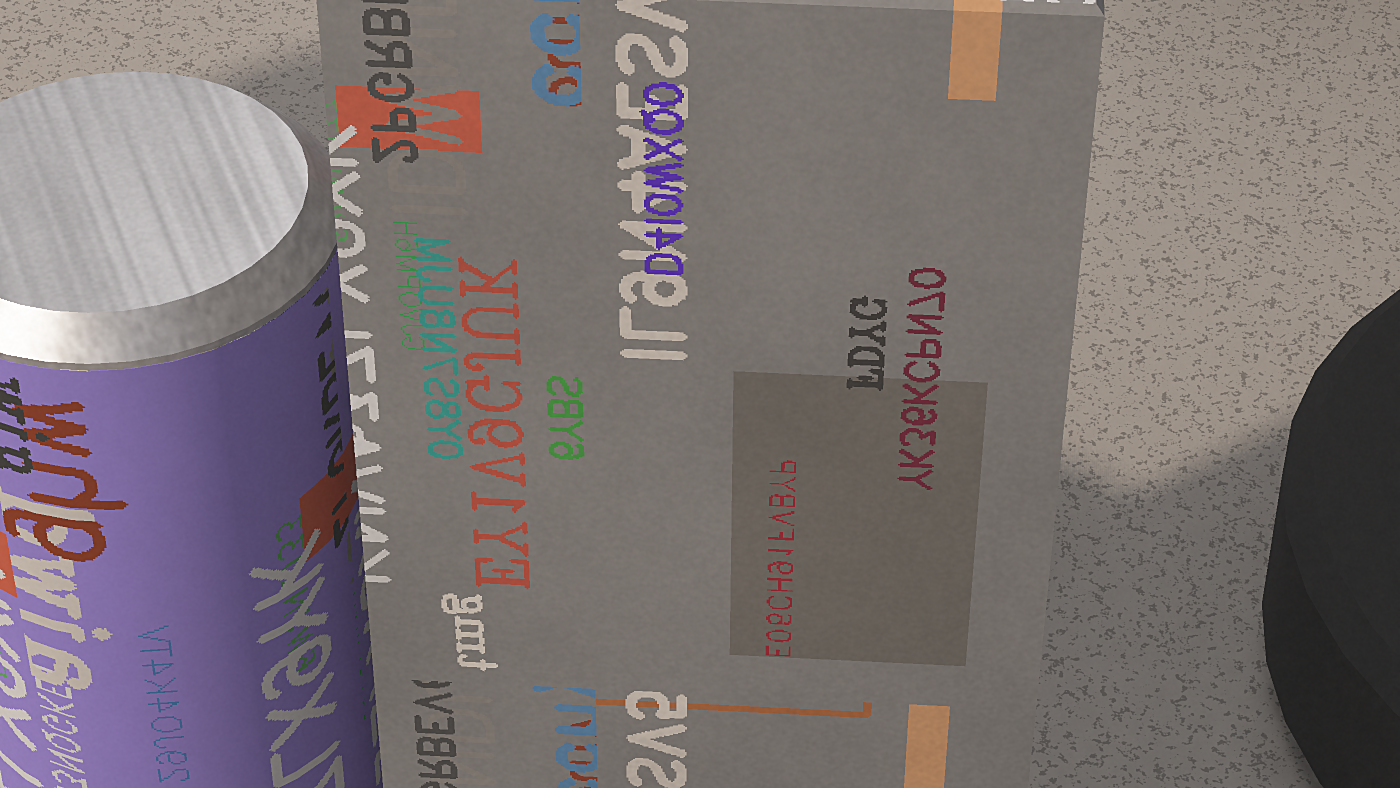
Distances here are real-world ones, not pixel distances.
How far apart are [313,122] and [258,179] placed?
0.232 meters

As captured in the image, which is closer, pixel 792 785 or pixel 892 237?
pixel 892 237

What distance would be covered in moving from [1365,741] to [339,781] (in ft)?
0.483

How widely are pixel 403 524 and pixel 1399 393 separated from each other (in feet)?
0.683

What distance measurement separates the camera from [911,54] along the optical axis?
0.321 meters

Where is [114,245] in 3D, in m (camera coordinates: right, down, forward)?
(-0.066, -0.017, 0.390)

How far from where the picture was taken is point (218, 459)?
395 millimetres

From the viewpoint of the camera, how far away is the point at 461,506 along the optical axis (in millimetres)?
364

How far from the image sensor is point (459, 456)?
35.9 centimetres

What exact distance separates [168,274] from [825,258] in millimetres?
87

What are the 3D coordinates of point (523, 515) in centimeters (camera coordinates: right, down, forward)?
(-1.9, 1.3, 36.4)

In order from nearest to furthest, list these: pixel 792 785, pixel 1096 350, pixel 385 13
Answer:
pixel 385 13
pixel 792 785
pixel 1096 350

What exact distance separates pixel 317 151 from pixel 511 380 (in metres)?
0.067

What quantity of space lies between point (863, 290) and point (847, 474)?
0.081 feet

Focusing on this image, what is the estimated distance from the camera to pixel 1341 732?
1.619ft

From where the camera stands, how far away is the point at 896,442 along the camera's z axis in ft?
1.160

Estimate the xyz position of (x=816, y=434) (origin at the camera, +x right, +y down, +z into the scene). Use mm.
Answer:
(12, 4, 354)

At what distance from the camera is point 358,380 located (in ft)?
1.157

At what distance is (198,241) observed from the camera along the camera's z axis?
391 millimetres

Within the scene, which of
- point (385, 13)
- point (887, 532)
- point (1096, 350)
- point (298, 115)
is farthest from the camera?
point (298, 115)

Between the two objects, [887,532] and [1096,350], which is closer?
[887,532]

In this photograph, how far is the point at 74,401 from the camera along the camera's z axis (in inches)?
15.15

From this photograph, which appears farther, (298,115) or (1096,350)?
(298,115)
